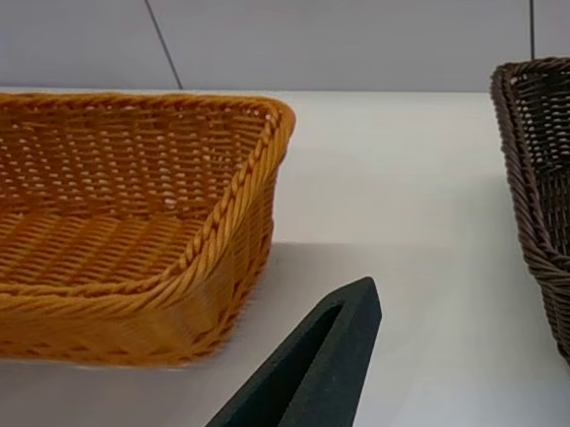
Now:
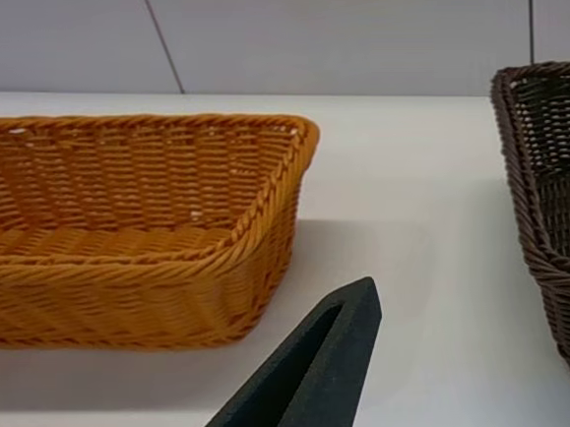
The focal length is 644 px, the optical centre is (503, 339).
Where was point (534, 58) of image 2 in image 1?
[534, 54]
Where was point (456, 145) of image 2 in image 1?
[455, 142]
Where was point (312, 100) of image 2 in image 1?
[307, 95]
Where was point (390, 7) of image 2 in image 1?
[389, 3]
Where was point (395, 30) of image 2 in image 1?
[394, 26]
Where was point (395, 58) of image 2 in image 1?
[394, 54]
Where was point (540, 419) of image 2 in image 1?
[540, 420]
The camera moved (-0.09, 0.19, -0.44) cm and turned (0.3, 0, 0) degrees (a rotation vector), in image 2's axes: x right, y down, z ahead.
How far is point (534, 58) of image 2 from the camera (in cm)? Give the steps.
In image 1: (534, 54)
Lens distortion: too large to triangulate
Depth by eye ≈ 72.1 cm
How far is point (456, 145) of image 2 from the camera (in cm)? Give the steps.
In image 1: (455, 142)
Lens distortion: small
With the camera's turn undone = (455, 142) rotated by (-0.3, 0, 0) degrees = (455, 146)
Parallax in x = 455 - 456 = -1 px, too small to triangulate
Depth by eye ≈ 68.3 cm
